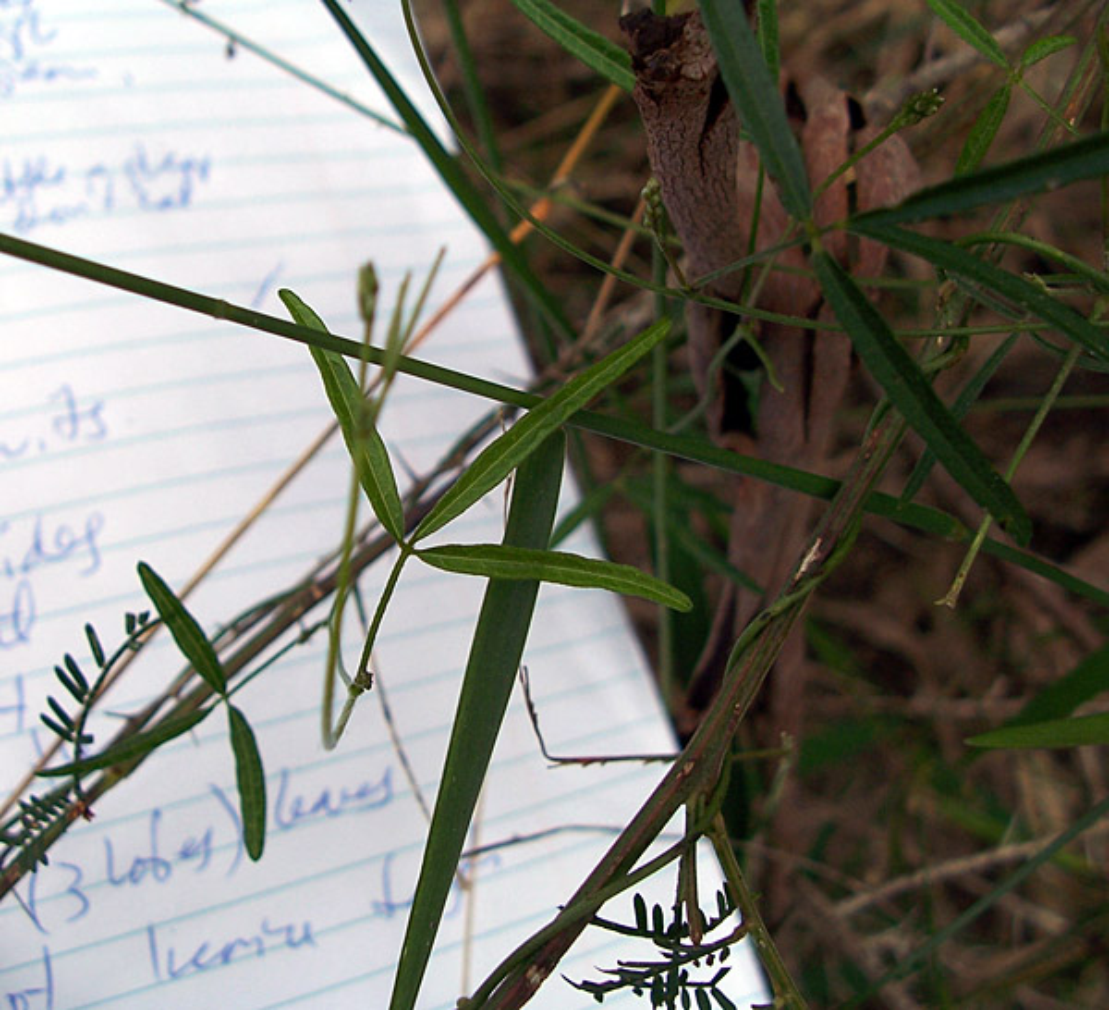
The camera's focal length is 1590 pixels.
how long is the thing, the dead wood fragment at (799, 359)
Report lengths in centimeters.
approximately 13.3cm
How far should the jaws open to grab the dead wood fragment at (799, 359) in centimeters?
approximately 3.0cm
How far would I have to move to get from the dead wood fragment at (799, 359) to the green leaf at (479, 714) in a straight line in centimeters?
approximately 7.6cm
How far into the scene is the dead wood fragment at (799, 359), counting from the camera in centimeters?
approximately 24.5cm
